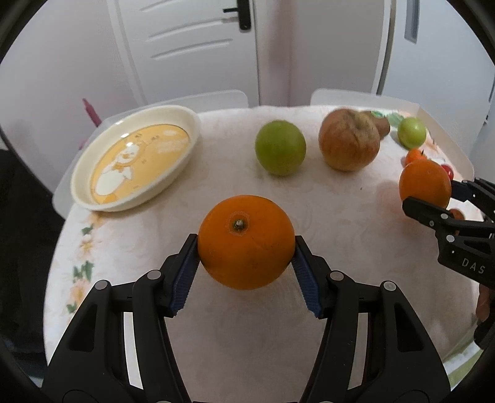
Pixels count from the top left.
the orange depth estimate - 9 cm
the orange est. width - 5 cm
